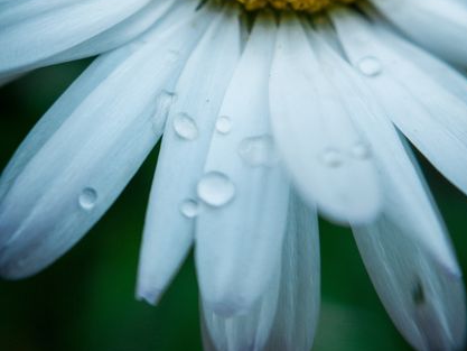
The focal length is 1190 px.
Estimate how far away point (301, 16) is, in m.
0.076
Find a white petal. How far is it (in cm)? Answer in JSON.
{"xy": [186, 156], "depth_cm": 6.5}
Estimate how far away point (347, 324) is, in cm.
8.7
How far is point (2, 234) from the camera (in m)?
0.061
